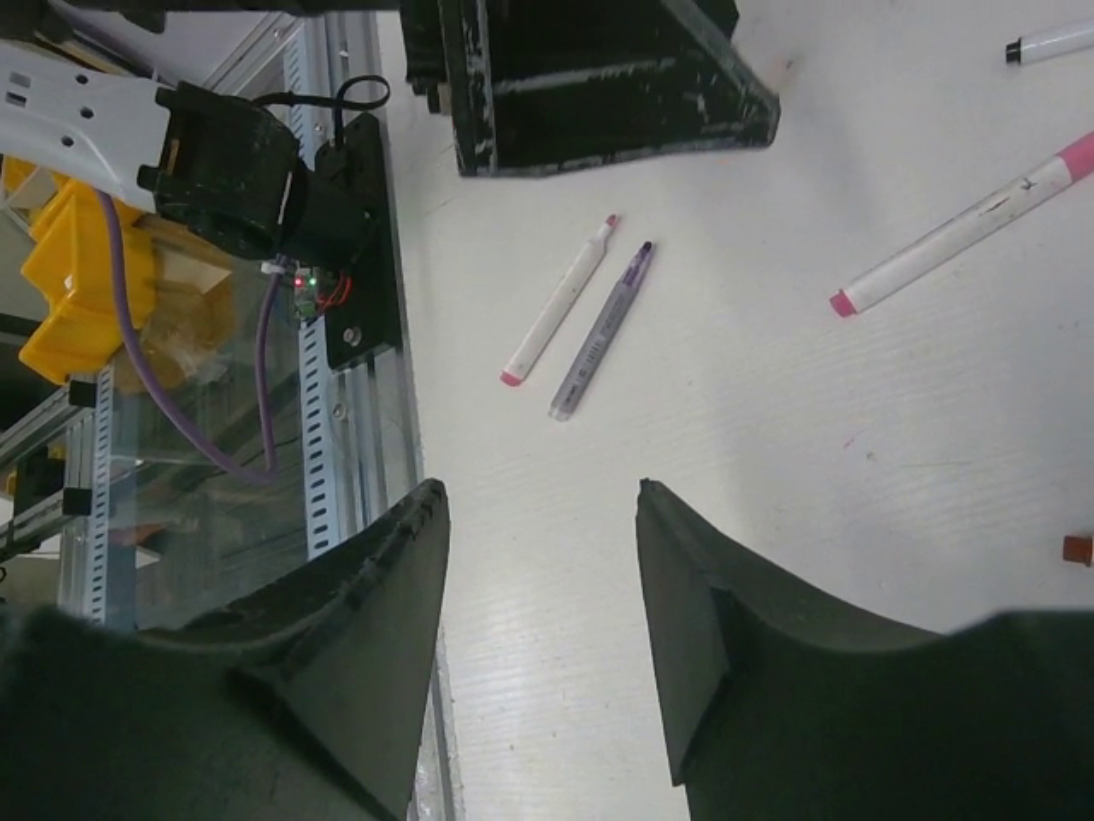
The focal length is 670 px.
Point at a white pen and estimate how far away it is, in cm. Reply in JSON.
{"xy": [587, 264], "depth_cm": 36.5}
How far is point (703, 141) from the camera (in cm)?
17.8
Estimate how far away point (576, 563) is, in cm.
34.7
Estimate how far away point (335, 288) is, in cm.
49.3
